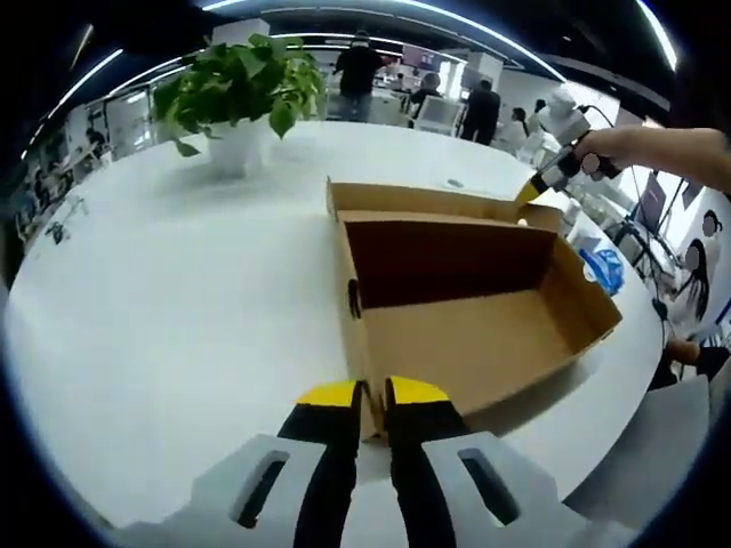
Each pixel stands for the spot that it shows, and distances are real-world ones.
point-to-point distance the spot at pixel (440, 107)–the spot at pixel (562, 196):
1.98 metres
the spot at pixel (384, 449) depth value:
0.15 metres
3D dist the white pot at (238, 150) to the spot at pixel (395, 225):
0.39 metres
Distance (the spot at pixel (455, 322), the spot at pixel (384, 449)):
0.14 metres
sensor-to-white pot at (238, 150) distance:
0.37 metres
